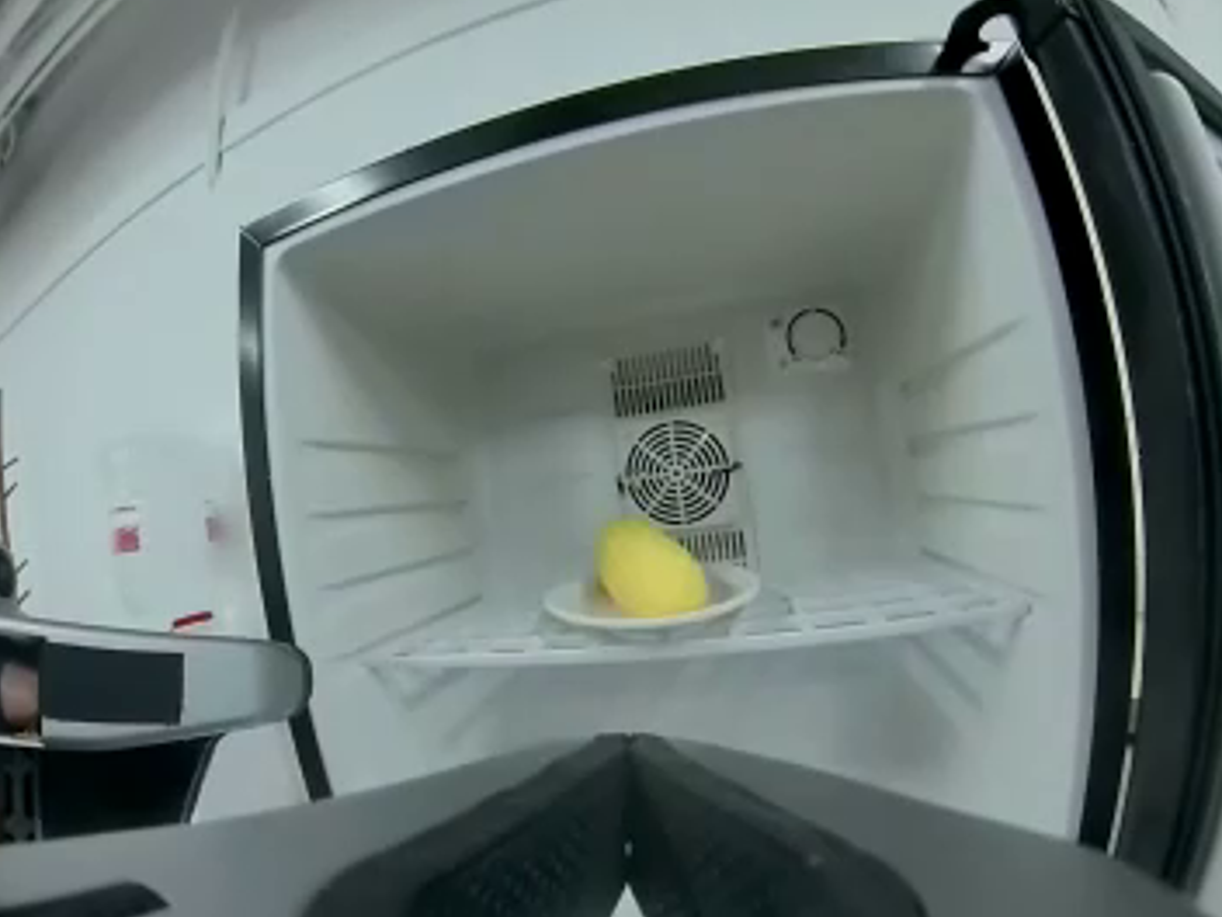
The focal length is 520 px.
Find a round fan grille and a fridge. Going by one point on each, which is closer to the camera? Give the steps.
Round fan grille: pixel (675, 470), depth: about 40.9 cm
Fridge: pixel (963, 338), depth: about 24.7 cm
Depths: 24.7 < 40.9
Answer: fridge
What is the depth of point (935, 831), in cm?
6.3
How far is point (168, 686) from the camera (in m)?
0.102
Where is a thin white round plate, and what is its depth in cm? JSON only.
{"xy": [730, 599], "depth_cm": 24.8}
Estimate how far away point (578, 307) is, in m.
0.386
